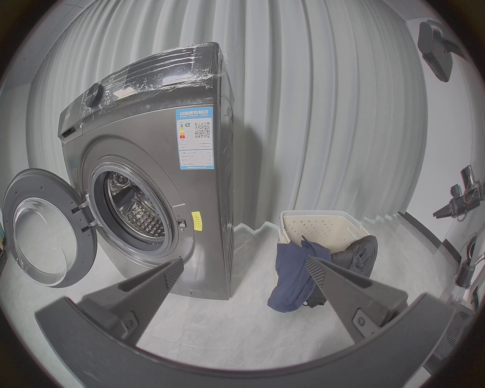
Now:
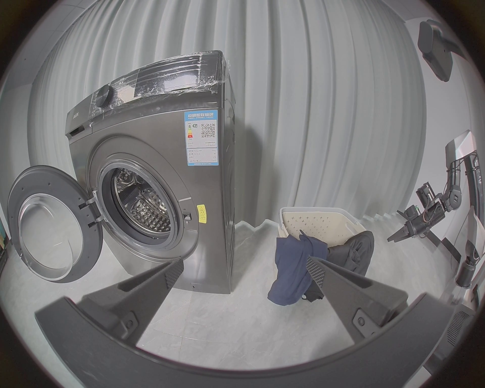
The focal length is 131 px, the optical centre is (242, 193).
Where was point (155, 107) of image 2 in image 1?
[144, 105]
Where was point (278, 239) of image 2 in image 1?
[279, 244]
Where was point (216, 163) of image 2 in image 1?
[211, 166]
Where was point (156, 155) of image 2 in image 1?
[147, 158]
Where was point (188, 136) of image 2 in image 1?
[180, 136]
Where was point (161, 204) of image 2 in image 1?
[155, 208]
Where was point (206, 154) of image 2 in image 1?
[200, 157]
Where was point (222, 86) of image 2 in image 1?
[219, 81]
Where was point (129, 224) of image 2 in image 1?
[124, 229]
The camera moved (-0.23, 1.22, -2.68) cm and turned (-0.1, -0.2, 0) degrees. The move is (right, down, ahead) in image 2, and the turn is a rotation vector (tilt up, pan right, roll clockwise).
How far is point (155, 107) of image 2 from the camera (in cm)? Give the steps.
In image 1: (144, 105)
Lens distortion: too large to triangulate
Estimated depth ~ 20.6 cm
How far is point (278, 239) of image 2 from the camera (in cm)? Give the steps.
In image 1: (279, 244)
Lens distortion: small
Without the rotation = (279, 244) rotated by (0.1, 0.2, 0) degrees = (279, 244)
Parallax in y = 244 - 239 = 5 px, too small to triangulate
Estimated depth ~ 46.2 cm
